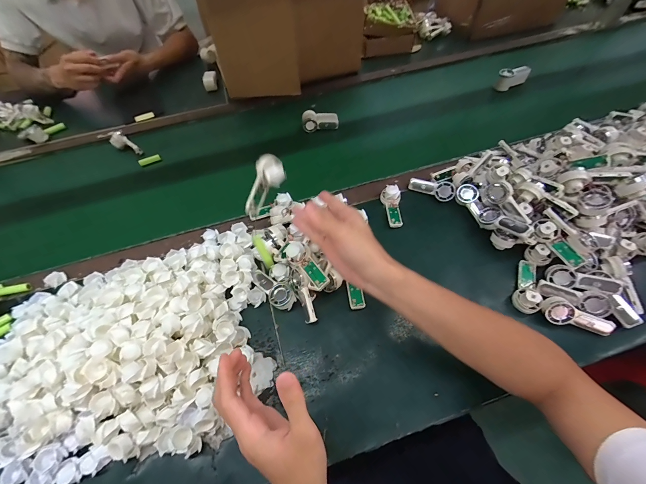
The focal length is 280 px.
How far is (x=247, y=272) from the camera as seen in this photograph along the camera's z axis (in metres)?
0.482

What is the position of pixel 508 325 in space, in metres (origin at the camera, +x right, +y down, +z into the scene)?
(0.211, 0.096, 0.318)

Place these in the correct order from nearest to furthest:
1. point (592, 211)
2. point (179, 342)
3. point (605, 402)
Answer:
point (605, 402), point (179, 342), point (592, 211)

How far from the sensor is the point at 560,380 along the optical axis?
303 millimetres

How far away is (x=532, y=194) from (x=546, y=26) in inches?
31.36

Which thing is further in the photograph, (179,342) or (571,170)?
(571,170)

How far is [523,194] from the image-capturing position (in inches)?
19.04

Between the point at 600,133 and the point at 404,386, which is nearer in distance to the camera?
the point at 404,386

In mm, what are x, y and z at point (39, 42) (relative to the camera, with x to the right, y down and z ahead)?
(-873, -616, 861)

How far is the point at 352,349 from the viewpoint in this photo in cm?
44.1

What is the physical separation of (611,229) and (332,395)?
21.00 inches

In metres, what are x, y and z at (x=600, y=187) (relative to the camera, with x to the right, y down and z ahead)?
(0.460, -0.091, 0.464)

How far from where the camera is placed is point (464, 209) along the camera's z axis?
558mm

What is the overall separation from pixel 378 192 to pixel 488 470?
52.1 cm

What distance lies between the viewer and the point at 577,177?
1.444ft

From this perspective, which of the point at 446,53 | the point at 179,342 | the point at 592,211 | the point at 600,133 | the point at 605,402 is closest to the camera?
the point at 605,402

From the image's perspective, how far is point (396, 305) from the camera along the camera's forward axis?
0.333 metres

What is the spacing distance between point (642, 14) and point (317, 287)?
4.616 ft

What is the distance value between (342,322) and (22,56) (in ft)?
4.135

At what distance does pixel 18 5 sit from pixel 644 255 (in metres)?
1.626

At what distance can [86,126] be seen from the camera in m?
1.067

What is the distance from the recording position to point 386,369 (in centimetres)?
42.6

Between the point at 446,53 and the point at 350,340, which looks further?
the point at 446,53
